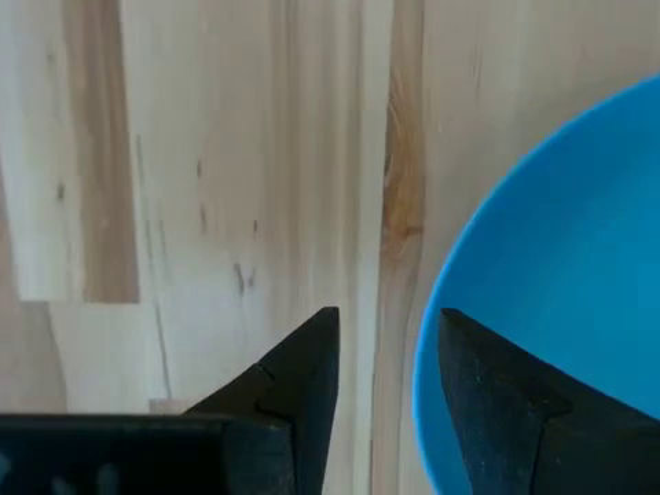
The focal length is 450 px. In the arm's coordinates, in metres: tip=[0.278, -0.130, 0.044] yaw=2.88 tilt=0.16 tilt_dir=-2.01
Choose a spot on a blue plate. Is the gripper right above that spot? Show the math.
Blue plate: pixel (619, 261)
Where the gripper would land: (378, 273)
Error right in the image ≈ 0.091 m
Error up in the image ≈ 0.003 m
Image right, in the arm's axes = (cos(yaw), sin(yaw)) = (cos(2.88), sin(2.88)) = (-0.966, 0.259)
Image up, in the arm's axes = (-sin(yaw), cos(yaw)) = (-0.259, -0.966)
Move = error right * image right + error up * image up = 0.091 * (-0.966, 0.259) + 0.003 * (-0.259, -0.966) = (-0.089, 0.021) m
New position = tip + move = (0.278, -0.130) + (-0.089, 0.021) = (0.189, -0.109) m
Distance to move = sqrt((-0.089)^2 + 0.021^2) = 0.091 m
Lined up (within 0.02 m)? 0.091 >= 0.02, so no
